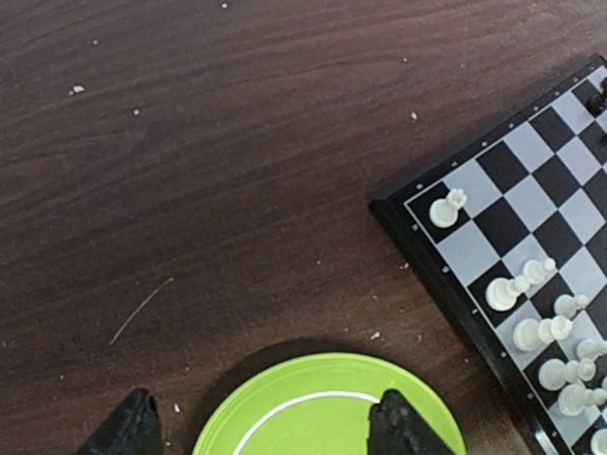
does the tool need to go right to center on the white pawn at (531, 331) Yes.
does the tool need to go right to center on the green plate at (290, 432) Yes.
does the tool need to go right to center on the board at (556, 191) Yes.
If the end effector travels 4.3cm straight along where it's pointed, does it stop short of the green plate at (290, 432)? Yes.
Given the gripper's current pointing direction, how far ahead of the fingertips is the board at (556, 191) in centimeters? A rough figure will do. Roughly 19cm.
